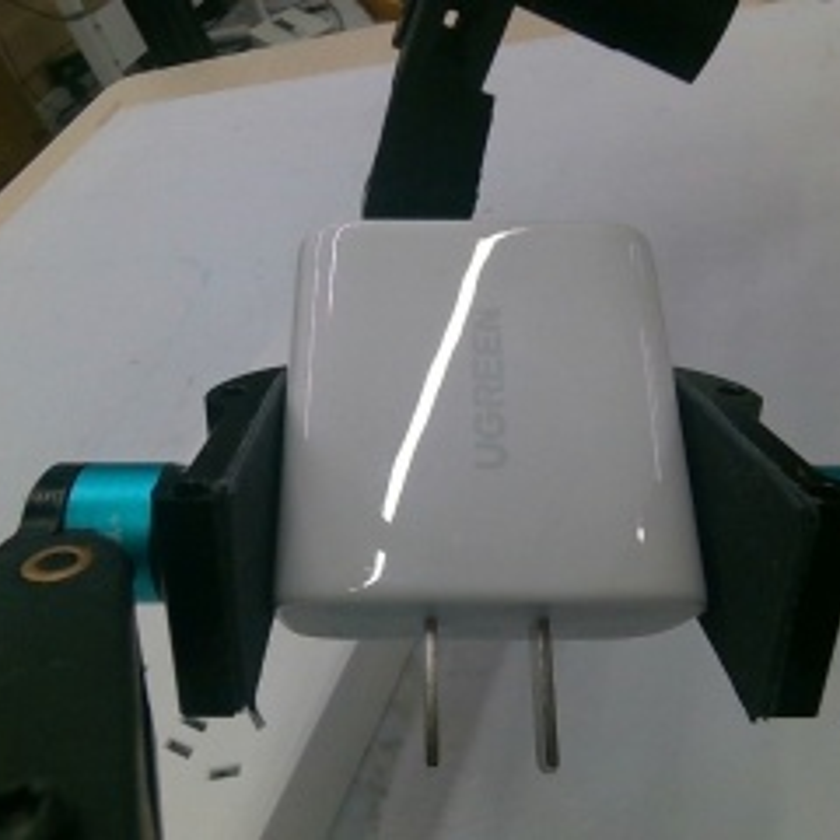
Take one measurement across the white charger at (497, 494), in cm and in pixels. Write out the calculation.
Real size ≈ 4.7 cm
Endpoints: (283, 489), (689, 499)
Size in the image = √((689 - 283)² + (499 - 489)²) = 406 px
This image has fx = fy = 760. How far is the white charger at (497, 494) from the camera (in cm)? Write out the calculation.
Depth = focal length × real size / size in the image = 760 × 4.7 / 406 = 8.8 cm
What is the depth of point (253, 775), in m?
0.17
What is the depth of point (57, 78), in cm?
253.9
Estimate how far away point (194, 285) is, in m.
0.37
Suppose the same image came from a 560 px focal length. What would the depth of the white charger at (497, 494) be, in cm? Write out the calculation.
Depth = focal length × real size / size in the image = 560 × 4.7 / 406 = 6.5 cm
